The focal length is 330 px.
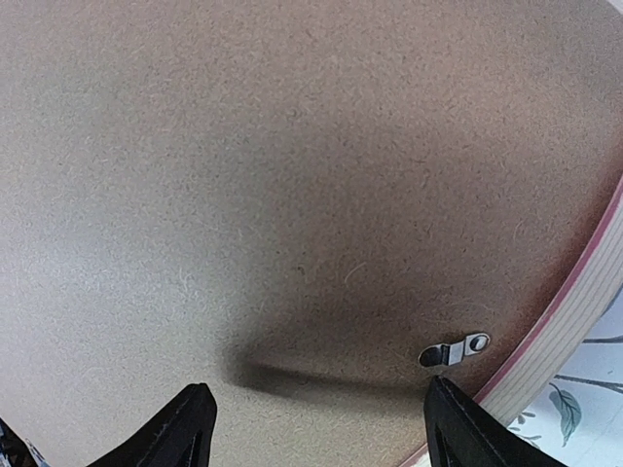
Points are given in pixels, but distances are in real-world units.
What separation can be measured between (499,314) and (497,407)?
4.0cm

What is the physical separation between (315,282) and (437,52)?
0.08 meters

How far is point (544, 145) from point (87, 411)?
8.79 inches

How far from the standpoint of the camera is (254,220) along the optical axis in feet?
0.31

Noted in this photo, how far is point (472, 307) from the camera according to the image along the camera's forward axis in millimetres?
93

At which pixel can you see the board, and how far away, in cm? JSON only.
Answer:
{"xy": [292, 195], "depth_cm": 9.2}

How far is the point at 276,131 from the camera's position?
9.0 cm

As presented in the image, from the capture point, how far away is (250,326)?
9.8cm

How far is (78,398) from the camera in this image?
0.12 m

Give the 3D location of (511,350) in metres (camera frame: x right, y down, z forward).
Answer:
(0.068, 0.041, 0.095)

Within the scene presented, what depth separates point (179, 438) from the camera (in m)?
0.07

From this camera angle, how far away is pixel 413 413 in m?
0.10

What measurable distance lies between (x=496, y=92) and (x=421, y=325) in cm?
7.4

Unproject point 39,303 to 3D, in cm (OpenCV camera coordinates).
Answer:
(-12.2, 3.2, 11.0)

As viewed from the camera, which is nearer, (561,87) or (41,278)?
(561,87)

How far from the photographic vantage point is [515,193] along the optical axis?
8.6 centimetres
